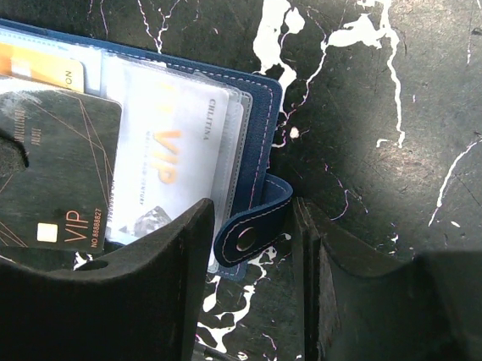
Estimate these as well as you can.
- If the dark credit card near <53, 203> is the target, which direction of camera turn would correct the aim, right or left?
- Left
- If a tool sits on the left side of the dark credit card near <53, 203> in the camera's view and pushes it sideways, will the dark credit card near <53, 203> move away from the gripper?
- No
